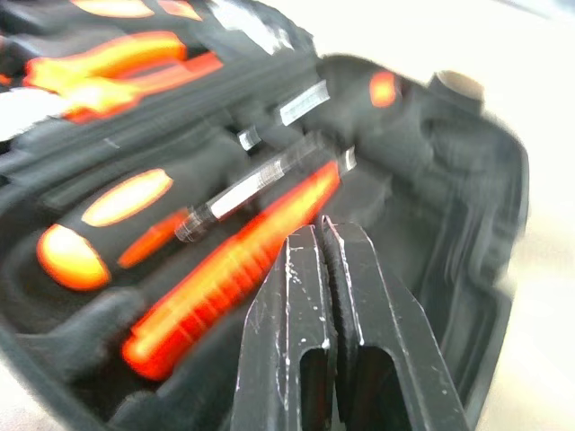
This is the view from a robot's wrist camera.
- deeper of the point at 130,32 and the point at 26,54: the point at 130,32
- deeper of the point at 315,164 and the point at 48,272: the point at 315,164
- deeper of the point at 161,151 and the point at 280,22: the point at 280,22
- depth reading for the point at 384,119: 7 in
